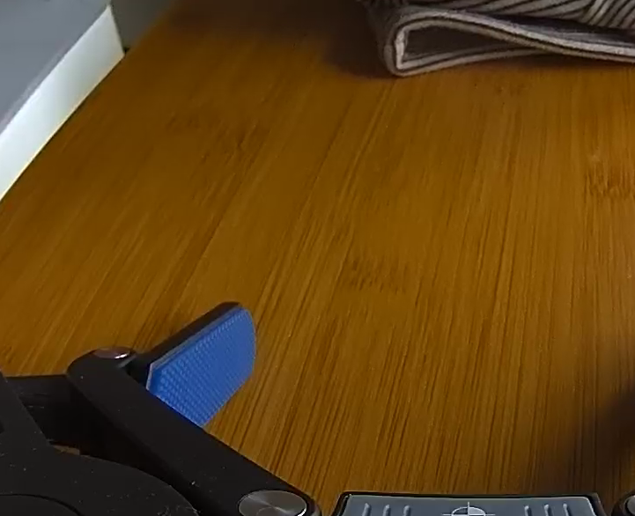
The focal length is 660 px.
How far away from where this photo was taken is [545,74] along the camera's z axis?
0.732 feet

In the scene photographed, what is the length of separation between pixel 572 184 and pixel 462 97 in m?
0.055

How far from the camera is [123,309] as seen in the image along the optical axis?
0.177 m

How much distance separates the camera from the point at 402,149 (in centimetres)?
20.5

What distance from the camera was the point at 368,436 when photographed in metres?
0.143

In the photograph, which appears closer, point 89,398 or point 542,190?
point 89,398

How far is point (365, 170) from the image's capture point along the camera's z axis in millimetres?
202

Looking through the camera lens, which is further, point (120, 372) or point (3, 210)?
point (3, 210)

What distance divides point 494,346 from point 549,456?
1.24 inches

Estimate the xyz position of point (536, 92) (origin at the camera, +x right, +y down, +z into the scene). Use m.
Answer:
(0.076, -0.057, 0.216)

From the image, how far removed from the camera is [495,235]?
176 mm

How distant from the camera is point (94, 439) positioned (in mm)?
98

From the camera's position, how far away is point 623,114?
0.666 feet

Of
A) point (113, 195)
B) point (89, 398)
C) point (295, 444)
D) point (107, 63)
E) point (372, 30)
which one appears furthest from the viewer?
point (107, 63)

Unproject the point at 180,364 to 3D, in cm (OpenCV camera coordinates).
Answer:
(-2.4, 1.9, 11.3)

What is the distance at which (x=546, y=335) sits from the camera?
153 millimetres

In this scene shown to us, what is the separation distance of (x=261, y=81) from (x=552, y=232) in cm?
12.5

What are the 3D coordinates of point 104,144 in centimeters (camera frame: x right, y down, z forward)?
(-7.8, -3.8, 22.8)

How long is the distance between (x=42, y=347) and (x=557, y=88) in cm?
18.8

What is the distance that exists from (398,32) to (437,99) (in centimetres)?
2.7

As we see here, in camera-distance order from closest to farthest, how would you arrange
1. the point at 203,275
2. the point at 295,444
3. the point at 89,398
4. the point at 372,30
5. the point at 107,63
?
1. the point at 89,398
2. the point at 295,444
3. the point at 203,275
4. the point at 372,30
5. the point at 107,63

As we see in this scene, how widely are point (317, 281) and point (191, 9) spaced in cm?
17.8

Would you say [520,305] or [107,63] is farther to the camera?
[107,63]
